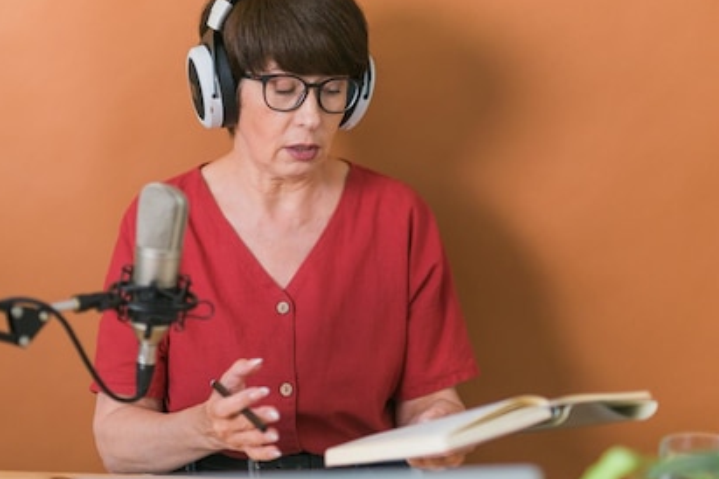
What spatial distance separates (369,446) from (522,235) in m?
0.92

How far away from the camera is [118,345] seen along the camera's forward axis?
1.82 m

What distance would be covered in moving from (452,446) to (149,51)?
1.04 meters

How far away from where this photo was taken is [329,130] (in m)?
1.81

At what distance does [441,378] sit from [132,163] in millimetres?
667

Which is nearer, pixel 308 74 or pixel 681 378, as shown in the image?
pixel 308 74

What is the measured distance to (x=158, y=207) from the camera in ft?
3.75

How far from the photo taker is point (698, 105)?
7.16 feet

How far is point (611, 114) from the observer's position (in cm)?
218

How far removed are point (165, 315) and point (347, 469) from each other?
2.46 feet

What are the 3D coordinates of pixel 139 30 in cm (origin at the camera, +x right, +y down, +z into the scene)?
(-38, -36, 206)

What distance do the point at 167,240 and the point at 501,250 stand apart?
3.82 ft

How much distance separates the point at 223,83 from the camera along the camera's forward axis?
1772mm

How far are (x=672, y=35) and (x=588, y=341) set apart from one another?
1.89ft

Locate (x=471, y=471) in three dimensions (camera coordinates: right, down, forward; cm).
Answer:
(9, 19, 101)

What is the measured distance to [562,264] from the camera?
2237mm

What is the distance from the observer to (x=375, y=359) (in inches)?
76.0

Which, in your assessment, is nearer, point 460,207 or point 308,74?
point 308,74

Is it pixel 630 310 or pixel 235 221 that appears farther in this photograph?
pixel 630 310

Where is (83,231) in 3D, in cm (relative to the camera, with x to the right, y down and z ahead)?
(-50, -1, 213)

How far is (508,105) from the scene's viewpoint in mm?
2166
